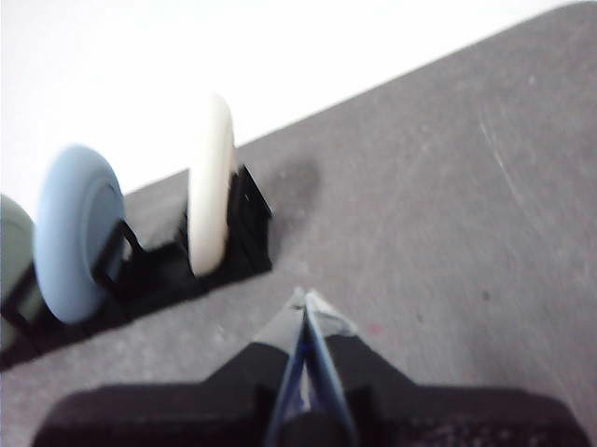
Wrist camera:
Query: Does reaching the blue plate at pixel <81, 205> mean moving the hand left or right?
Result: left
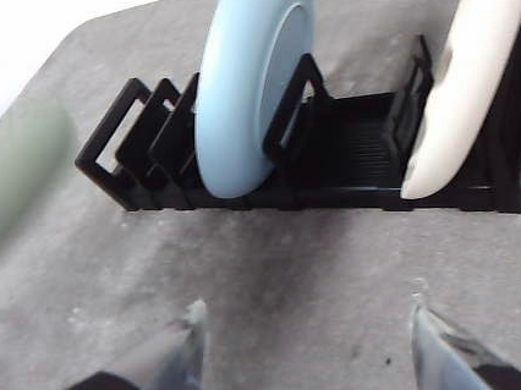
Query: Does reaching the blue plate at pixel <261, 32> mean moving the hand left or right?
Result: left
